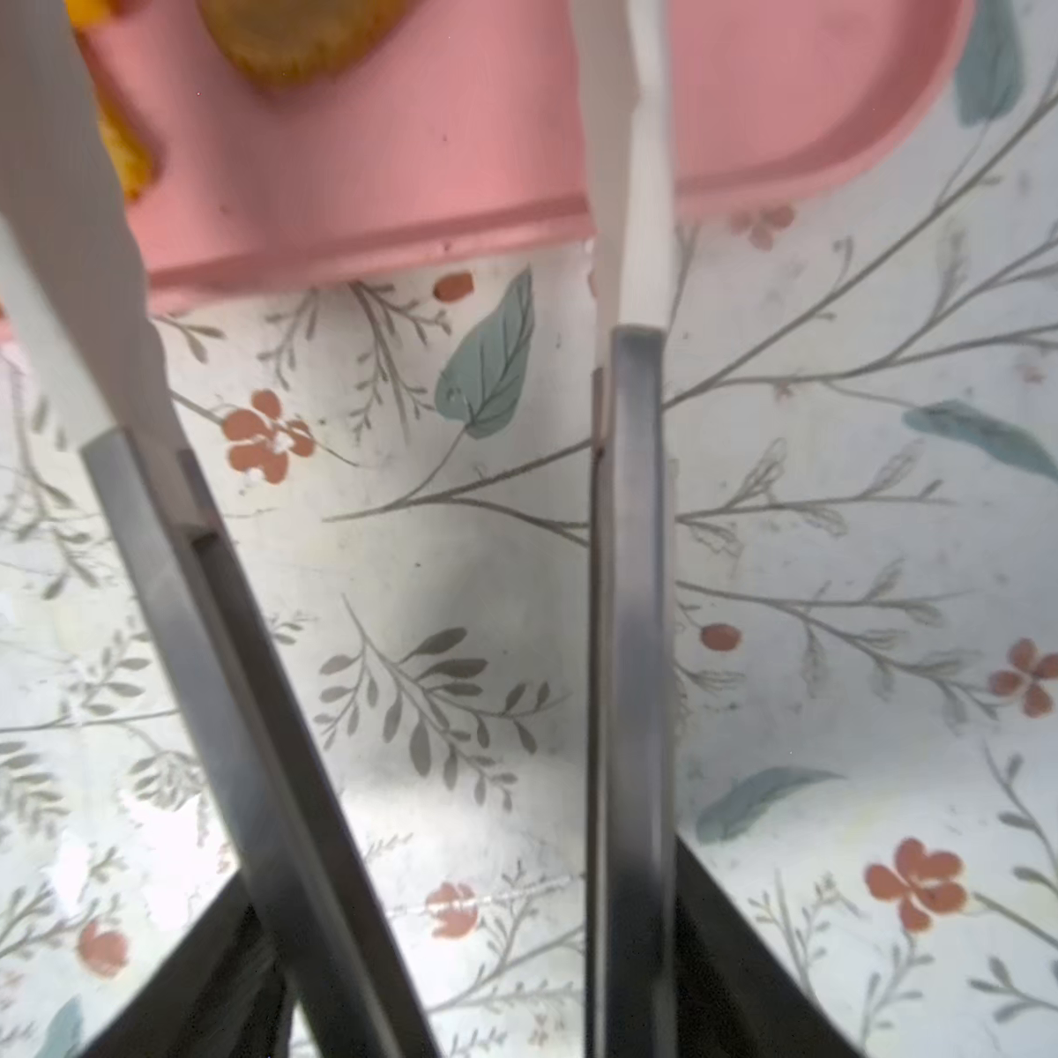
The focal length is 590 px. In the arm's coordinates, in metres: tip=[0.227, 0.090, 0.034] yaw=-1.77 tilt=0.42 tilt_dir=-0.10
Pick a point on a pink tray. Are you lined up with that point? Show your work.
Pink tray: at (408, 163)
Where the gripper would land: (489, 767)
Gap right in the picture ≈ -0.017 m
Gap up in the picture ≈ 0.115 m
Picture right, in the arm's axes = (cos(yaw), sin(yaw)) = (cos(-1.77), sin(-1.77)) = (-0.198, -0.980)
Picture up, in the arm's axes = (-sin(yaw), cos(yaw)) = (0.980, -0.198)
Move = gap right × picture right + gap up × picture up = -0.017 × (-0.198, -0.980) + 0.115 × (0.980, -0.198) = (0.116, -0.006) m
Target = tip + move = (0.227, 0.090) + (0.116, -0.006) = (0.343, 0.084) m
Distance to move = √(0.116² + (-0.006)²) = 0.116 m
Lined up (within 0.02 m)? 0.116 ≥ 0.02, so no
